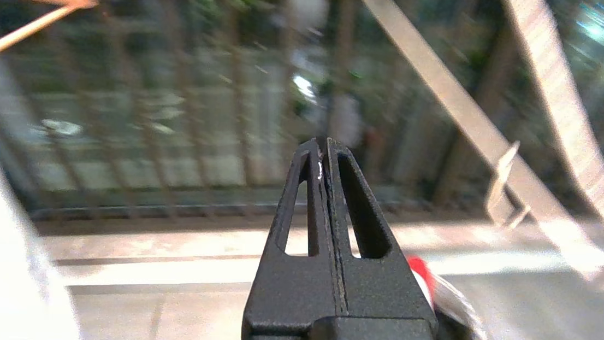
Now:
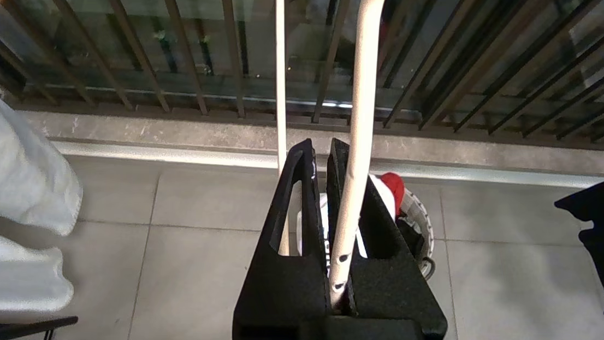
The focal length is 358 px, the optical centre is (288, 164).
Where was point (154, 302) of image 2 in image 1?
out of view
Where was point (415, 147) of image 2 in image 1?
[431, 236]
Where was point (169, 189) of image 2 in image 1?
[171, 316]
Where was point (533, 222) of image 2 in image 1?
[584, 314]
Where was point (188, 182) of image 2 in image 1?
[193, 305]
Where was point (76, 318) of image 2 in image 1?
out of view
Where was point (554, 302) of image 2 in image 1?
out of view
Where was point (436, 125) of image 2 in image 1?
[446, 211]
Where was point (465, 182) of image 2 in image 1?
[492, 276]
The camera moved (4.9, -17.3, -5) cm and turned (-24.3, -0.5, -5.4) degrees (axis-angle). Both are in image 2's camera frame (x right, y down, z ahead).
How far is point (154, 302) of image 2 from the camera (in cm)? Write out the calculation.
Same point in image 1: out of view, so can't triangulate
Depth by eye ~ 132.4 cm
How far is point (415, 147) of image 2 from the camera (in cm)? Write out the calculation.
Same point in image 1: (431, 236)
Lens distortion: small
Without the rotation = (431, 236) rotated by (24.3, 0.5, 5.4) degrees = (434, 96)
Parallax in y = 96 - 147 = -51 px
Pixels from centre = 96 - 164 = -68 px
Depth = (focal length * move down - pixels from centre * move ahead) / parallax = (358 * (-17.3) - (-68) * (-5)) / (-51) = (-6193.4 - 340) / (-51) = -6533.4 / (-51) = 128.1 cm
